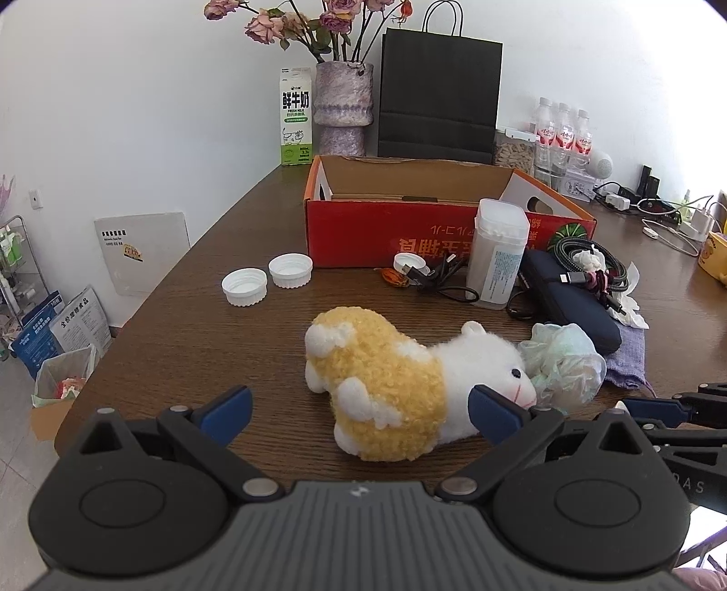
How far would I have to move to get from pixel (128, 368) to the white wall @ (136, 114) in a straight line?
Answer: About 37 in.
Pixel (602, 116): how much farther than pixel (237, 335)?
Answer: Something like 16 in.
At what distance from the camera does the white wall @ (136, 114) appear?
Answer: Its depth is about 29 in.
